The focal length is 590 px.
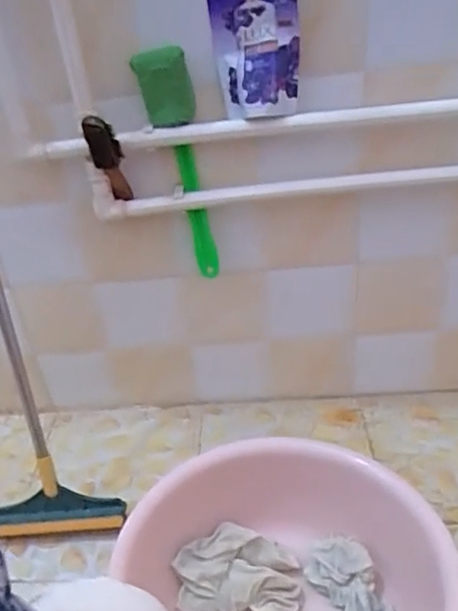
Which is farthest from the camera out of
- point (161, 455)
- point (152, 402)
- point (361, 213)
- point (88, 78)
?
point (152, 402)

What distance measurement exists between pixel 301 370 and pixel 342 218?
31.4 centimetres

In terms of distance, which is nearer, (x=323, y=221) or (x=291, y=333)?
(x=323, y=221)

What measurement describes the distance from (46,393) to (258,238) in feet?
1.70

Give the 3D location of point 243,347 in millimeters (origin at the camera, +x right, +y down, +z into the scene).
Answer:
(27, 76, 1061)

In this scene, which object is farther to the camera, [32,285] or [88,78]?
[32,285]

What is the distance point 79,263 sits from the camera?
3.073ft

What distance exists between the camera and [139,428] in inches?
42.60

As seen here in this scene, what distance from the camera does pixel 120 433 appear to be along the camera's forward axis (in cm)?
107.9

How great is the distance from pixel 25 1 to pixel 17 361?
0.47 metres

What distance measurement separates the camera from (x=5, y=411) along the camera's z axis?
1121mm

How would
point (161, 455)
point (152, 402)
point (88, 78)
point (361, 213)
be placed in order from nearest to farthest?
point (88, 78)
point (361, 213)
point (161, 455)
point (152, 402)

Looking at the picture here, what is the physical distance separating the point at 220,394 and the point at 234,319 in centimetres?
18.2

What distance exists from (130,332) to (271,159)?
391mm

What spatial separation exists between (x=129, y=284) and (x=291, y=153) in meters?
0.33

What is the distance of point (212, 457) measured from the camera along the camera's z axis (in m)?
0.83

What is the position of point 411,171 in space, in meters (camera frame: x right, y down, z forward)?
(0.260, -0.191, 0.860)

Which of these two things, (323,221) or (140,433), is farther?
(140,433)

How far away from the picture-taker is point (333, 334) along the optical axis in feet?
3.42

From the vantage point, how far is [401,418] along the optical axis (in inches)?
41.32

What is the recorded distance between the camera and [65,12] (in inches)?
29.53

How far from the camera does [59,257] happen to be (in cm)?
93.2

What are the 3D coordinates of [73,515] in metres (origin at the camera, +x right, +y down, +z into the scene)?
(-0.240, 0.325, 0.884)
